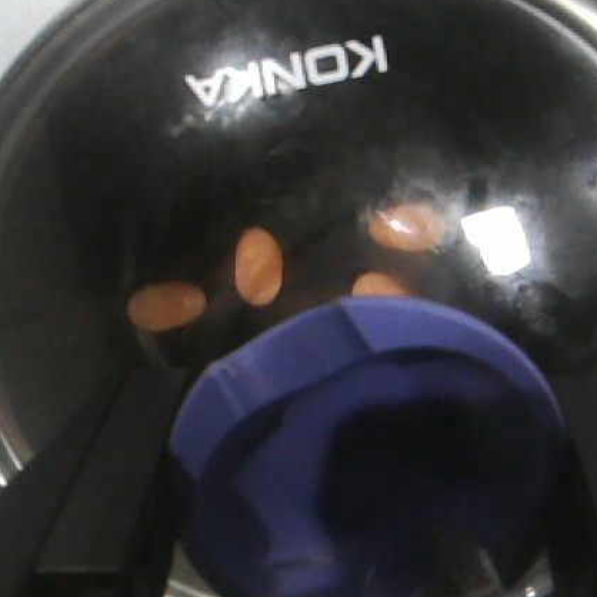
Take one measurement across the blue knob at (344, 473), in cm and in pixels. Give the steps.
Actual size ≈ 5.3 cm
Edge pixels: (181, 538), (552, 392)
Apparent size = √((552 − 181)² + (538 − 392)²) = 399 px
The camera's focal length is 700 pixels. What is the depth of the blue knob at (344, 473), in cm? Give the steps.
Distance = focal length × actual size / apparent size = 700 × 5.3 / 399 = 9.3 cm
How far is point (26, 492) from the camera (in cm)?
8.0
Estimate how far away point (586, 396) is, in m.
0.103
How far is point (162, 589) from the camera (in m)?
0.090
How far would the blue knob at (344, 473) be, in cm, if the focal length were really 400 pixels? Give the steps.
Distance = focal length × actual size / apparent size = 400 × 5.3 / 399 = 5.3 cm
